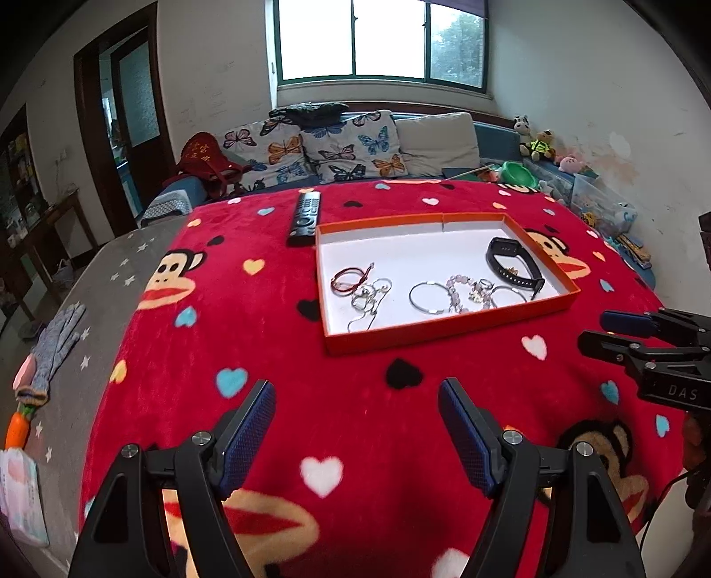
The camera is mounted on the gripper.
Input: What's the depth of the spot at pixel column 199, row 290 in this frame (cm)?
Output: approximately 30.7 centimeters
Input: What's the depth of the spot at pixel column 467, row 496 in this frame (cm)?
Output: approximately 14.9 centimeters
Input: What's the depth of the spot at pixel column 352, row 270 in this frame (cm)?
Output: approximately 32.8 centimeters
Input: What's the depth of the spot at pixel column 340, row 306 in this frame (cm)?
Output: approximately 28.7 centimeters
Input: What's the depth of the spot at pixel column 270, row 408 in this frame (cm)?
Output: approximately 11.2 centimeters
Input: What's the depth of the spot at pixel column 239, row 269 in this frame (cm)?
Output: approximately 33.6 centimeters
